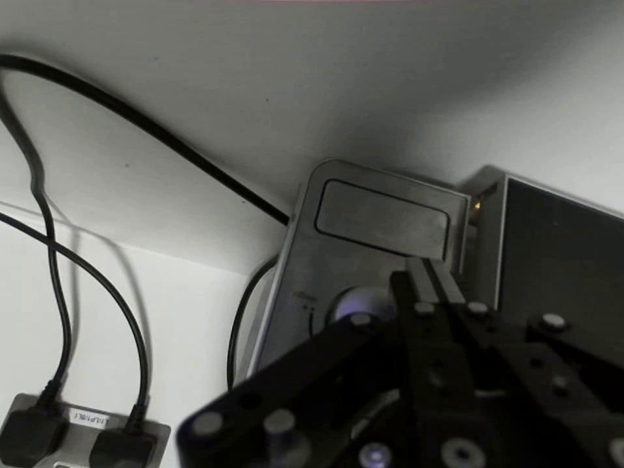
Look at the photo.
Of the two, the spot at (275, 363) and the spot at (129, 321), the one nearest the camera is the spot at (275, 363).
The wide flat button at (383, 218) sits 20 centimeters from the camera.
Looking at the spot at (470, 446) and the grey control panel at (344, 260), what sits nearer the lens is the spot at (470, 446).
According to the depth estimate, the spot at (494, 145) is 19 centimeters from the camera.
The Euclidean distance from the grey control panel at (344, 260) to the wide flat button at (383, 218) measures 3 centimeters.
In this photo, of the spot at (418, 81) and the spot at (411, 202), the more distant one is the spot at (411, 202).
